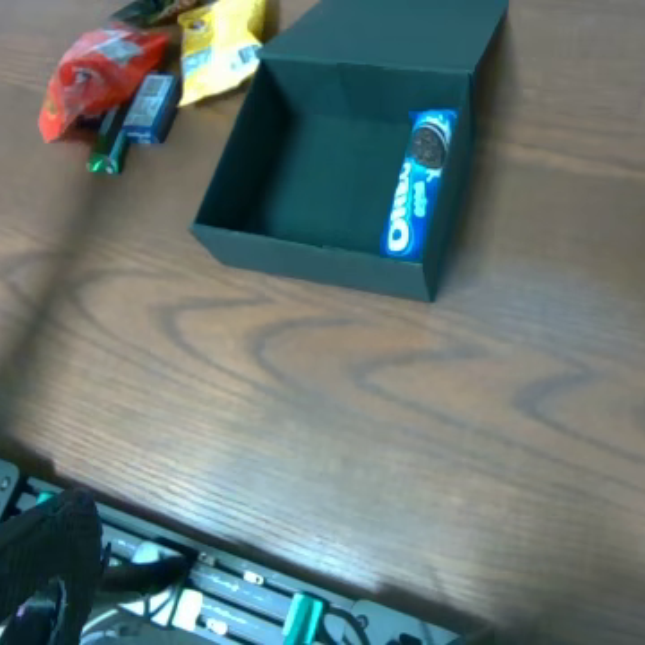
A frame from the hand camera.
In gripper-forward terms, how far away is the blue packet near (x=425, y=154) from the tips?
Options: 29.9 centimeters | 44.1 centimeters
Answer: 44.1 centimeters
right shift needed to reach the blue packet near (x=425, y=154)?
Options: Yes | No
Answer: Yes
